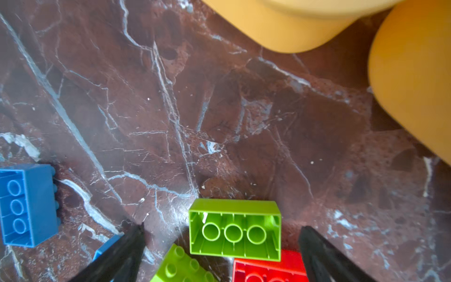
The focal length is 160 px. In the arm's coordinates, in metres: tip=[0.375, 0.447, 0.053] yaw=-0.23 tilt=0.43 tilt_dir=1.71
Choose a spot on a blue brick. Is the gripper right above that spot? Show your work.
Blue brick: at (32, 202)
Going straight down, the gripper lands at: (222, 214)
Offset right in the image ~ -0.162 m
Offset up in the image ~ 0.000 m
Image right, in the arm's axes = (cos(yaw), sin(yaw)) = (cos(-0.23), sin(-0.23)) = (0.974, -0.228)
Image up, in the arm's axes = (-sin(yaw), cos(yaw)) = (0.228, 0.974)
Move = offset right * image right + offset up * image up = -0.162 * (0.974, -0.228) + 0.000 * (0.228, 0.974) = (-0.158, 0.037) m
Goal = tip + move = (0.375, 0.447) + (-0.158, 0.037) = (0.217, 0.484) m
Length of the move = sqrt((-0.158)**2 + 0.037**2) = 0.162 m
Lined up (within 0.02 m)? 0.162 >= 0.02, so no
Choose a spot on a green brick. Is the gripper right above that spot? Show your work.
Green brick: at (235, 228)
Going straight down, the gripper lands at: (222, 214)
Offset right in the image ~ 0.009 m
Offset up in the image ~ -0.012 m
Image right, in the arm's axes = (cos(yaw), sin(yaw)) = (cos(-0.23), sin(-0.23)) = (0.974, -0.228)
Image up, in the arm's axes = (-sin(yaw), cos(yaw)) = (0.228, 0.974)
Move = offset right * image right + offset up * image up = 0.009 * (0.974, -0.228) + (-0.012) * (0.228, 0.974) = (0.006, -0.014) m
Goal = tip + move = (0.375, 0.447) + (0.006, -0.014) = (0.381, 0.433) m
Length of the move = sqrt(0.006**2 + (-0.014)**2) = 0.015 m
Lined up (within 0.02 m)? 0.015 < 0.02, so yes
